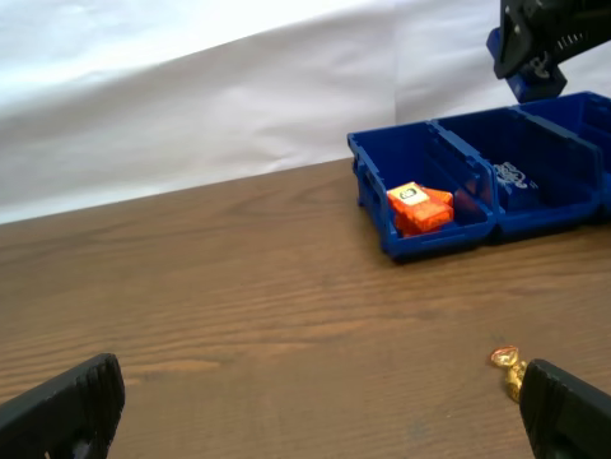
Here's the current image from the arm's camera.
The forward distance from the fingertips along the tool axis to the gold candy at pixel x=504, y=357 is 15.3cm.
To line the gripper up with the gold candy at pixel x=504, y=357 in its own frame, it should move 12.3cm right and 13.2cm down.
